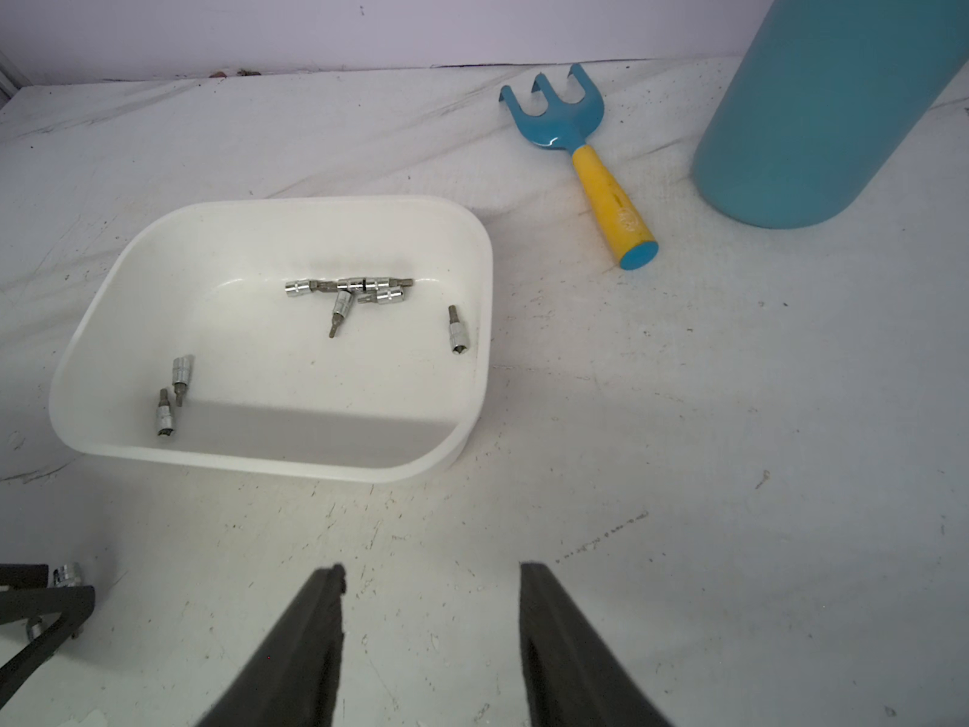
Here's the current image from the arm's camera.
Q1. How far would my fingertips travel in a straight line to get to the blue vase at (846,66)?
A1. 29.4 cm

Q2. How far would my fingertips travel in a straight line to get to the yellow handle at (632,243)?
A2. 24.5 cm

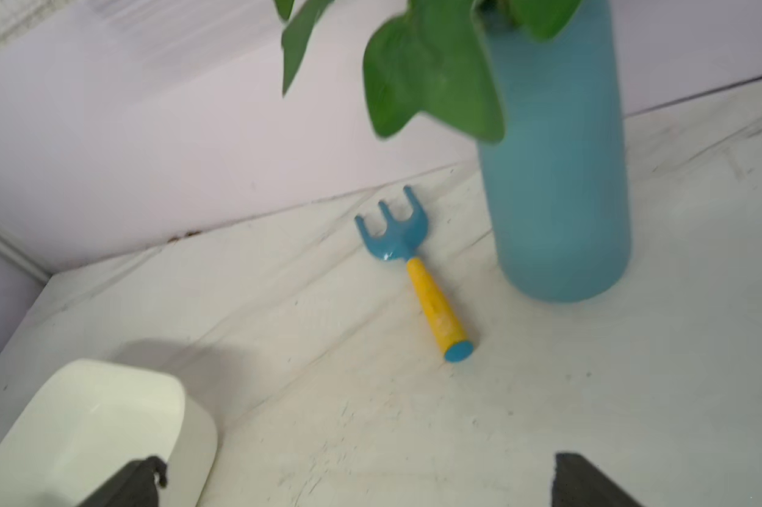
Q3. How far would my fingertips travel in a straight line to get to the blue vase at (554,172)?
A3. 21.1 cm

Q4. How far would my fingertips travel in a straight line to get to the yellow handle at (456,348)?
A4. 24.6 cm

